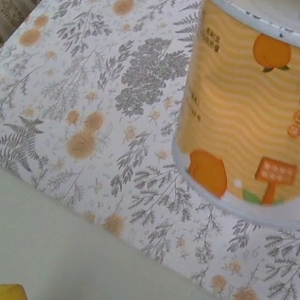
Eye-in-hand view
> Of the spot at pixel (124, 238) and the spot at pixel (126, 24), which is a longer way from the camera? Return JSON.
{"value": "spot at pixel (126, 24)"}
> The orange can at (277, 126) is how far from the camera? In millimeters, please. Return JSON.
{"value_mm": 94}
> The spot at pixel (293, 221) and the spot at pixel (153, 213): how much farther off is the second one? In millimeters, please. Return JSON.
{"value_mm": 389}
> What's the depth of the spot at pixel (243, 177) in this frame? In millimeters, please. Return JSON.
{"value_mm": 107}
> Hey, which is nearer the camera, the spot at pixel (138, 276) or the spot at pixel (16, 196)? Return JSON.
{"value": "spot at pixel (138, 276)"}
